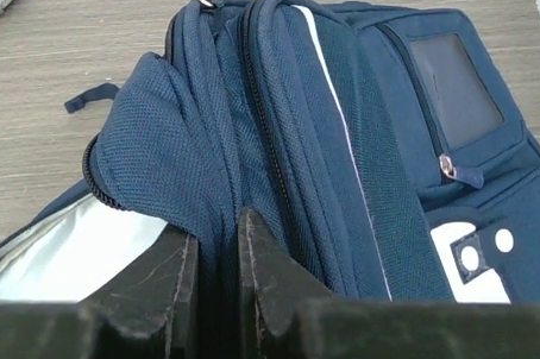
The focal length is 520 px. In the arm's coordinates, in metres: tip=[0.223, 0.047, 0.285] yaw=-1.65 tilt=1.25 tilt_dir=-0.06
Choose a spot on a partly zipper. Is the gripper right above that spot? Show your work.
Partly zipper: at (460, 174)
Where the gripper would land: (220, 219)
Error right in the picture ≈ 0.150 m
Error up in the picture ≈ 0.080 m
Picture right, in the arm's axes = (cos(yaw), sin(yaw)) = (cos(-1.65), sin(-1.65)) = (-0.079, -0.997)
Picture up, in the arm's axes = (-sin(yaw), cos(yaw)) = (0.997, -0.079)
Move = error right * picture right + error up * picture up = 0.150 * (-0.079, -0.997) + 0.080 * (0.997, -0.079) = (0.068, -0.156) m
Goal = tip + move = (0.223, 0.047) + (0.068, -0.156) = (0.291, -0.109) m
Length of the move = sqrt(0.068^2 + (-0.156)^2) = 0.170 m
Lined up (within 0.02 m)? 0.170 >= 0.02, so no
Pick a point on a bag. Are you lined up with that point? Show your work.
Bag: at (327, 117)
Where the gripper would land: (220, 219)
Error right in the picture ≈ 0.035 m
Error up in the picture ≈ 0.038 m
Picture right, in the arm's axes = (cos(yaw), sin(yaw)) = (cos(-1.65), sin(-1.65)) = (-0.079, -0.997)
Picture up, in the arm's axes = (-sin(yaw), cos(yaw)) = (0.997, -0.079)
Move = error right * picture right + error up * picture up = 0.035 * (-0.079, -0.997) + 0.038 * (0.997, -0.079) = (0.035, -0.038) m
Goal = tip + move = (0.223, 0.047) + (0.035, -0.038) = (0.258, 0.009) m
Length of the move = sqrt(0.035^2 + (-0.038)^2) = 0.052 m
Lined up (within 0.02 m)? 0.052 >= 0.02, so no
